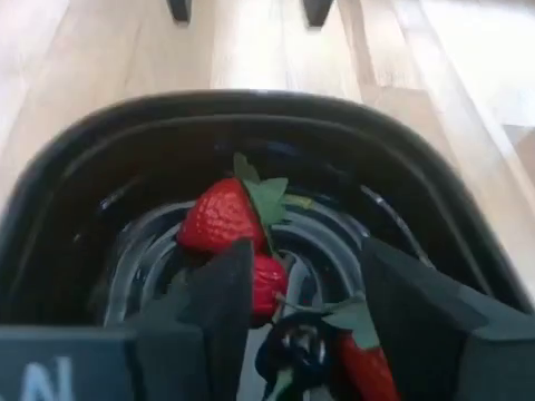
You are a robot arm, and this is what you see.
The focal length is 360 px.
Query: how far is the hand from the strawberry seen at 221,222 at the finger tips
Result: Roughly 4.2 centimeters
